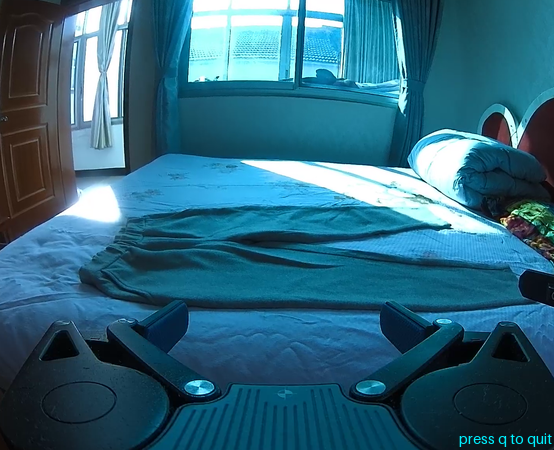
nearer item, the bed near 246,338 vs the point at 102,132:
the bed near 246,338
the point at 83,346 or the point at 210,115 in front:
the point at 83,346
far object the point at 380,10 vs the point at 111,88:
the point at 111,88
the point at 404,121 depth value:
5.9 ft
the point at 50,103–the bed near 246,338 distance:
8.2 ft
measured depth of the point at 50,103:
5.5 ft
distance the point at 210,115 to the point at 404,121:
4.3 ft
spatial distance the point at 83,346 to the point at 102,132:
13.0 ft
